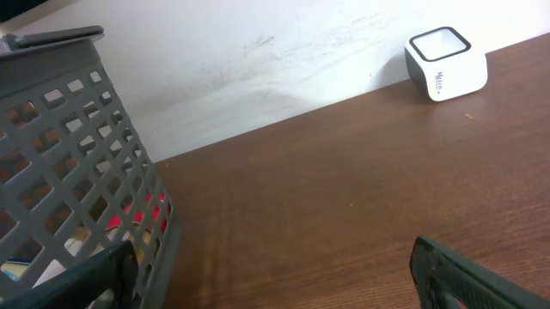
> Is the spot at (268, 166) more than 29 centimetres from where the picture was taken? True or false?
True.
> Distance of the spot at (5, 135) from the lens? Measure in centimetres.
18.6 centimetres.
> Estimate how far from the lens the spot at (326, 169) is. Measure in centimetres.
42.3 centimetres.
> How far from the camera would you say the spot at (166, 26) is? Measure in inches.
21.7 inches.
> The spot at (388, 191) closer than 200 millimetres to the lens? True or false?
False.
